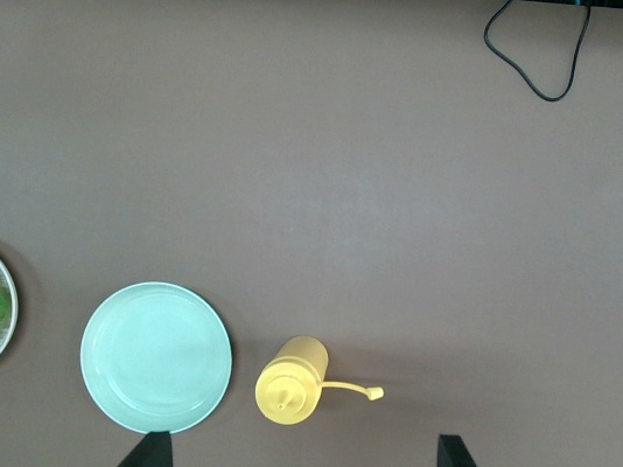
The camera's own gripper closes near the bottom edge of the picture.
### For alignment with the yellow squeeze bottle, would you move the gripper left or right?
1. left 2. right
1

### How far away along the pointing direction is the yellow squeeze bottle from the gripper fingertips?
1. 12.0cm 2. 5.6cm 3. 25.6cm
3

